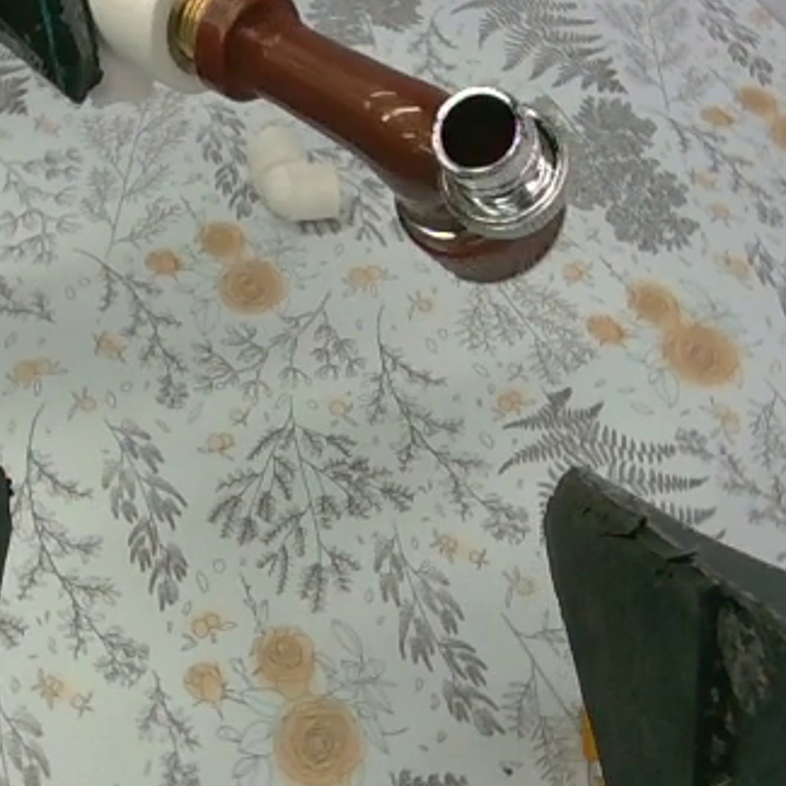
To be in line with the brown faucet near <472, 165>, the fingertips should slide 3.3 cm to the right.
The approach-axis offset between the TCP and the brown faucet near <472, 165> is 4.6 cm.
